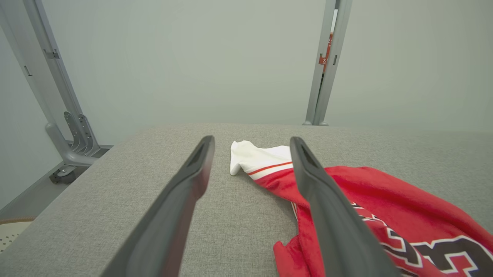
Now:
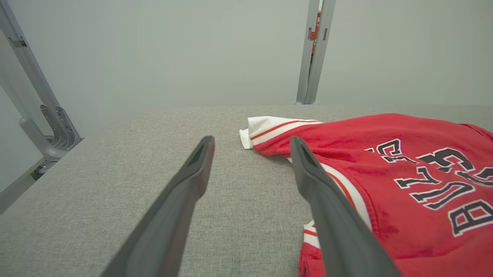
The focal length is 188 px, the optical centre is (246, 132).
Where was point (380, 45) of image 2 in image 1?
[388, 71]
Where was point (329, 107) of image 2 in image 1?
[337, 130]
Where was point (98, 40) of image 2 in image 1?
[125, 57]
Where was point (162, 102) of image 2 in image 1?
[178, 116]
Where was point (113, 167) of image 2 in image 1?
[143, 176]
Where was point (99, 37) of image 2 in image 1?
[126, 54]
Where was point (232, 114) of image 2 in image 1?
[247, 132]
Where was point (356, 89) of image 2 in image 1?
[363, 112]
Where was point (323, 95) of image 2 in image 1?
[331, 115]
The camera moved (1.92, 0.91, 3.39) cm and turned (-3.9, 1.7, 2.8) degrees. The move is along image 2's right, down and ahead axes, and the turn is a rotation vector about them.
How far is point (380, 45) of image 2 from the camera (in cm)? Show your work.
Same point in image 1: (388, 71)
Lens distortion: small
Without the rotation = (388, 71) rotated by (3.9, -1.7, -2.8) degrees = (379, 51)
Parallax in y = 51 - 45 = 6 px, too small to triangulate
Depth ≈ 62.3 cm
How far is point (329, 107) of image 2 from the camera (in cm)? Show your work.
Same point in image 1: (337, 130)
Lens distortion: small
Without the rotation = (337, 130) rotated by (3.9, -1.7, -2.8) degrees = (330, 113)
Parallax in y = 113 - 107 = 6 px, too small to triangulate
Depth ≈ 41.2 cm
